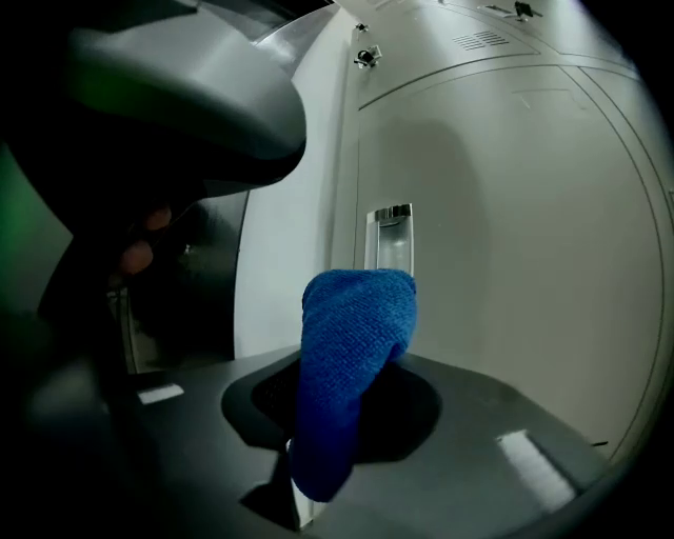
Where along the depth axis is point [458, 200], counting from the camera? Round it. 9 cm.
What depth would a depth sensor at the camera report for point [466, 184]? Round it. 9 cm.
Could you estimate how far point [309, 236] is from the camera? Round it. 19 cm.
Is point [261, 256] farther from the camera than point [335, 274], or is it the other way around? Point [261, 256].
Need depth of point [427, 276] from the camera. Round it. 11 cm.
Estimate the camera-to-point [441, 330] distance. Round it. 9 cm.
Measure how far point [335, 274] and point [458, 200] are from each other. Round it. 10 cm.
